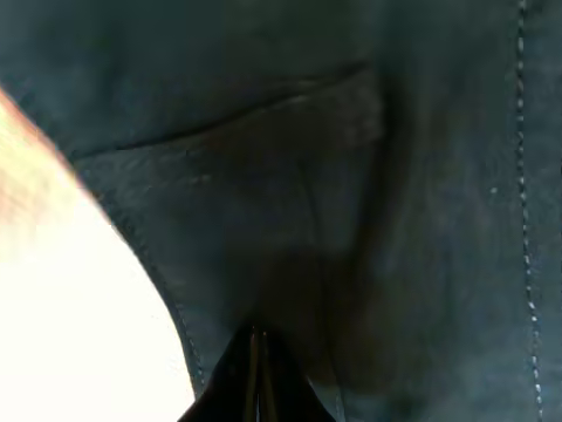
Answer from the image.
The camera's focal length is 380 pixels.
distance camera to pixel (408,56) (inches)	3.2
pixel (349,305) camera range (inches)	3.8
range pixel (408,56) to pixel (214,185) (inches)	2.0
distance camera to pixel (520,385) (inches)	4.0
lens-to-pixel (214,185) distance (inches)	3.5
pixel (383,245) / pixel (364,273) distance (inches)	0.3
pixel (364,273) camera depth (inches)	3.7
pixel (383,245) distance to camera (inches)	3.6
